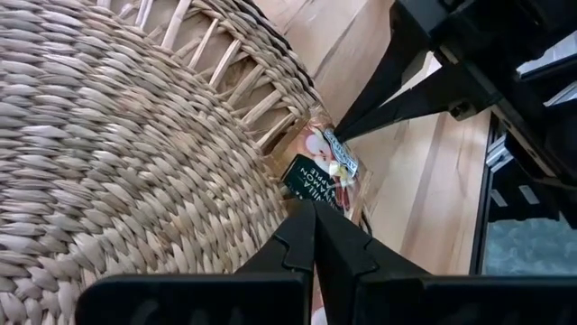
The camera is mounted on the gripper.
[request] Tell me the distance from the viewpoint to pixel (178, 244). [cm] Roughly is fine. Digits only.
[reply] 12
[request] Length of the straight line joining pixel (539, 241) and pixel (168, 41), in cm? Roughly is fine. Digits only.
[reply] 217
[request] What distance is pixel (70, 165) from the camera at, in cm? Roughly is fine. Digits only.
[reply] 11
